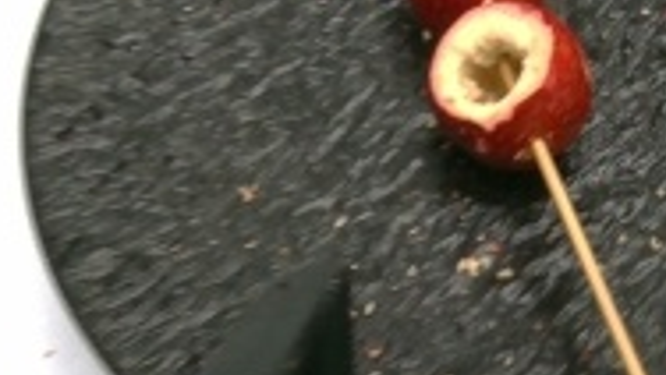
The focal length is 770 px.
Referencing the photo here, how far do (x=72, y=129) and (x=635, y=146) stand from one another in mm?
112

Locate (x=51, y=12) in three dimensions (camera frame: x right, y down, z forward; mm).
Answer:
(-56, -35, 175)

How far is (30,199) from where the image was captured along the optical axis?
5.94 inches

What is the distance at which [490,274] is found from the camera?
0.143 meters

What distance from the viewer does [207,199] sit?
0.155 metres

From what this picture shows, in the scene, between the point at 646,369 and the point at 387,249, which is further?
the point at 387,249

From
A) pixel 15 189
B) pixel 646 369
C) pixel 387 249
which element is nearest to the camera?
pixel 646 369

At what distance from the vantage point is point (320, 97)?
0.556 feet

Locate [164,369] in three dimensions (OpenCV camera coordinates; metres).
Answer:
(-0.027, 0.030, 0.131)

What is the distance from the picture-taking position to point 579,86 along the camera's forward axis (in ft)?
0.476

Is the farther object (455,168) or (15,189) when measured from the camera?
(15,189)

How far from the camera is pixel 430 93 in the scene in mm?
153

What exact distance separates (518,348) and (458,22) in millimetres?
65

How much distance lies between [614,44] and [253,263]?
3.67 inches

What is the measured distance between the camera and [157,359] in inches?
5.22

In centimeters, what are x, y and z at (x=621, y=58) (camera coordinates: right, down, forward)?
(6.4, -2.9, 16.7)

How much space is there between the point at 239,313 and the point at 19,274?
0.057 metres

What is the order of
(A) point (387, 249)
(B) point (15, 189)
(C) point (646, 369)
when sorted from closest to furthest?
(C) point (646, 369), (A) point (387, 249), (B) point (15, 189)

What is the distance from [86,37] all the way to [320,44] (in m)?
0.047

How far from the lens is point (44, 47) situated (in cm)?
17.1

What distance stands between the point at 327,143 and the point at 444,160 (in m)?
0.024

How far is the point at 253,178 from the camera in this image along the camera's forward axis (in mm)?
158
